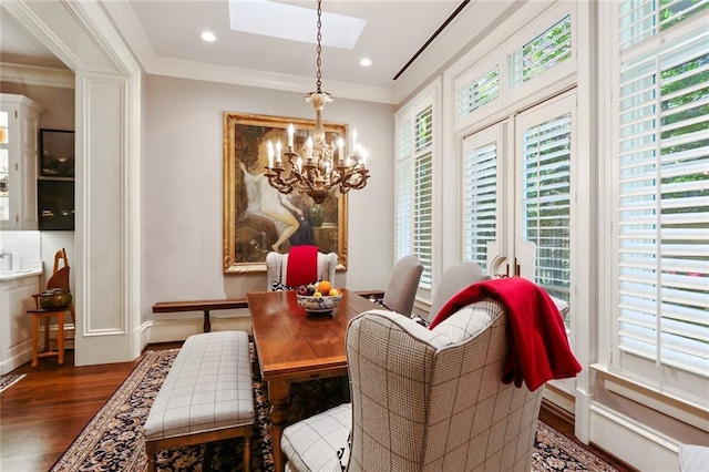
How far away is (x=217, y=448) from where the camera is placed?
6.03ft

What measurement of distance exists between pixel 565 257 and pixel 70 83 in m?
5.02

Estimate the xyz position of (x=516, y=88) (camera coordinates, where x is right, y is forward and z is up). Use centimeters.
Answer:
(122, 248, 111)

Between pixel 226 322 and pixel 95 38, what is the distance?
291 centimetres

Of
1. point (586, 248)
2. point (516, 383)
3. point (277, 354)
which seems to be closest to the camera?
point (516, 383)

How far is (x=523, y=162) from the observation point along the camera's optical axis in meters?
2.46

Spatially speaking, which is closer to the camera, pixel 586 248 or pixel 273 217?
pixel 586 248

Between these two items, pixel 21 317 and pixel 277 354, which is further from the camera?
pixel 21 317

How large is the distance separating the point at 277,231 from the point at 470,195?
2.23 meters

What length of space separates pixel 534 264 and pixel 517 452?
1.59m

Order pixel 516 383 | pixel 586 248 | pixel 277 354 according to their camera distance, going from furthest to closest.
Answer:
pixel 586 248 → pixel 277 354 → pixel 516 383

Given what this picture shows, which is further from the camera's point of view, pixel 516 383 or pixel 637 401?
pixel 637 401

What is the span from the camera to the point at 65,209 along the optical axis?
3.58 m

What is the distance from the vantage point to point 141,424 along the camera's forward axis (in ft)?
6.91

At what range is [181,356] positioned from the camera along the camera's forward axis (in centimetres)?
205

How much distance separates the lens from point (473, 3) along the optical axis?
8.79ft

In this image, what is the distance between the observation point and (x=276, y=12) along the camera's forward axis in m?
3.08

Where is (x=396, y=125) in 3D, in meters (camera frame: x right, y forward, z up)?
(0.56, 4.43, 1.48)

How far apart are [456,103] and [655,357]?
2.51 meters

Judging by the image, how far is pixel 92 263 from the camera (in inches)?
123

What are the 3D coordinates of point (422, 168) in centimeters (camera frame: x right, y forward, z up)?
(78, 379, 77)

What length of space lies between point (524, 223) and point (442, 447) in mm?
2035

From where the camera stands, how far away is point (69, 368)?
9.98 ft
